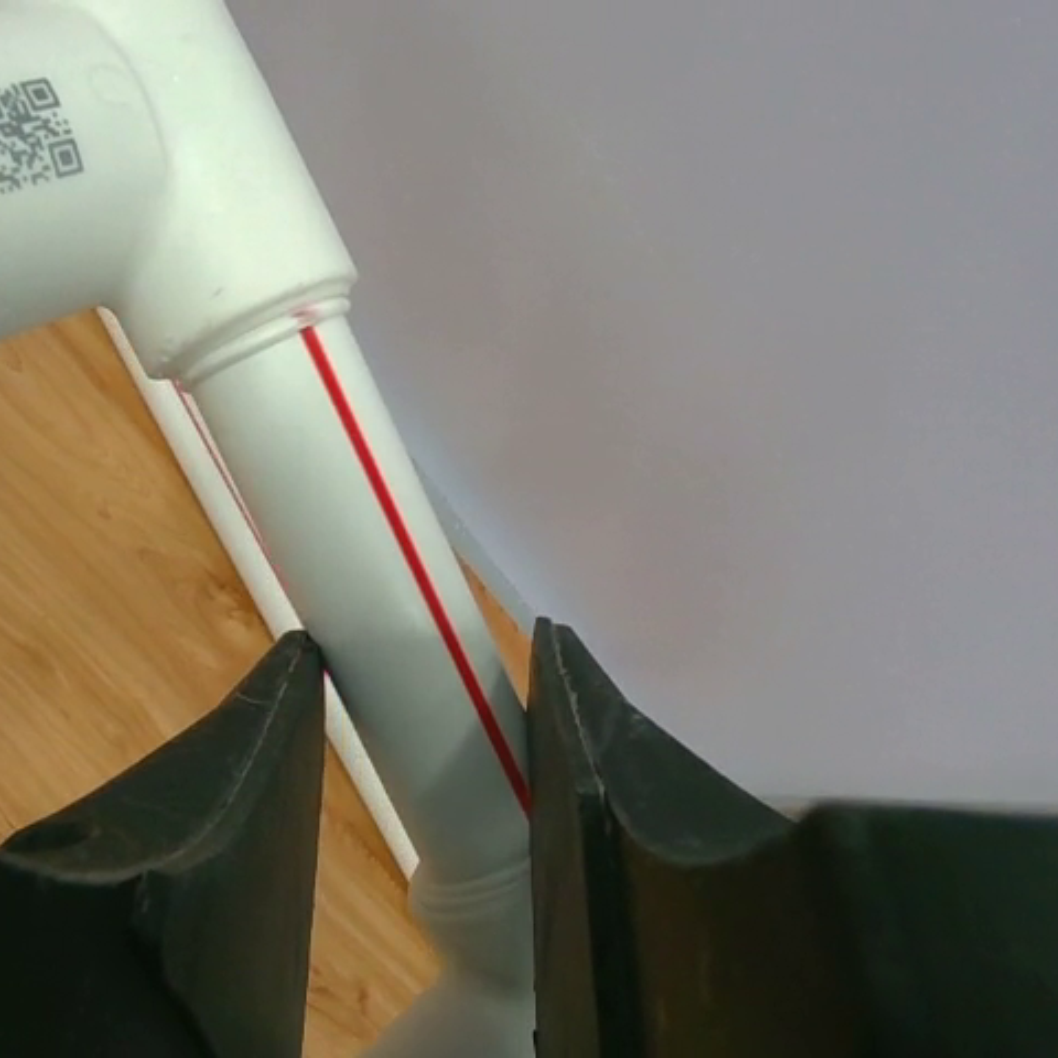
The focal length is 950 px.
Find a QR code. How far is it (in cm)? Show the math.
Position in the image: (18, 115)
Edge pixels: (5, 87), (44, 180)
Span in pixels = sqrt((44 - 5)^2 + (180 - 87)^2) = 101 px
True span: about 1.1 cm
Distance = focal length * true span / span in pixels = 950 * 1.1 / 101 = 10.3 cm
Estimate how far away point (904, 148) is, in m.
0.387
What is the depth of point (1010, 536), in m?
0.479
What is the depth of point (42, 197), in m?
0.105
